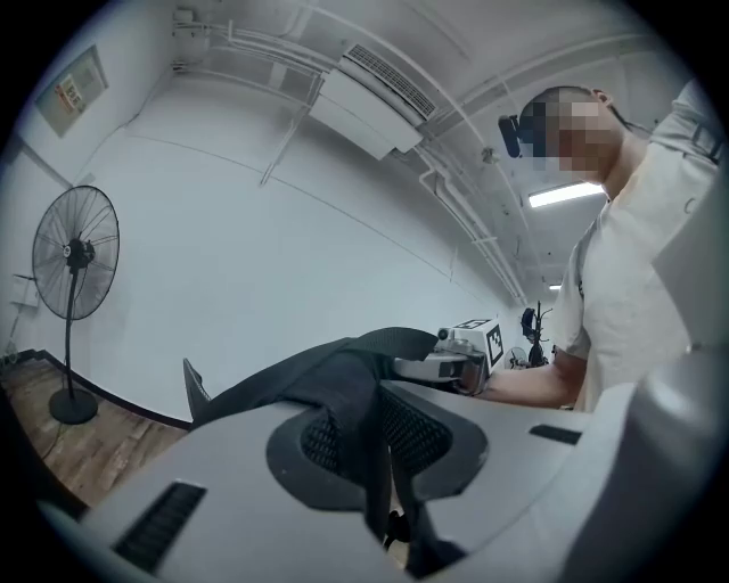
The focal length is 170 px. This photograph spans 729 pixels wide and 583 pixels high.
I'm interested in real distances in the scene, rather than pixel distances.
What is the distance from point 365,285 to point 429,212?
5.260 feet

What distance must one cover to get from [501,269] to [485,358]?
12.063 ft

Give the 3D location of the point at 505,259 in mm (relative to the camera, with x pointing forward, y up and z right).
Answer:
(2576, 595, 2446)

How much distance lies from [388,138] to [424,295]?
5.853 ft

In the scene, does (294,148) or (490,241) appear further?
(490,241)

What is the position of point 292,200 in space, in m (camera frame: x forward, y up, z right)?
(1.264, 0.763, -0.639)

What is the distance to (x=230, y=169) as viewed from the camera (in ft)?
3.165

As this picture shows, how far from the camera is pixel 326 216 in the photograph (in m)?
1.434

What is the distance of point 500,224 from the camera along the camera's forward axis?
9.499ft

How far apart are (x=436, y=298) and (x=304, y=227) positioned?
1.853 meters

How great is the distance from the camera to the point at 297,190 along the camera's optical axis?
1289mm

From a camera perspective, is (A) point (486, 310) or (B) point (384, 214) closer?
(B) point (384, 214)

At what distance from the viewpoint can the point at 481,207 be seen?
2309mm

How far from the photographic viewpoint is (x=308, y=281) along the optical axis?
4.349 feet

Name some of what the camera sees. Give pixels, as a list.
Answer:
- bag (343,393)

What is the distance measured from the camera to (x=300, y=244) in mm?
1299

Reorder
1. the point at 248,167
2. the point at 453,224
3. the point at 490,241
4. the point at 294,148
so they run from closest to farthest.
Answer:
the point at 248,167 < the point at 294,148 < the point at 490,241 < the point at 453,224

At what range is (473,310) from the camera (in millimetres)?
2921
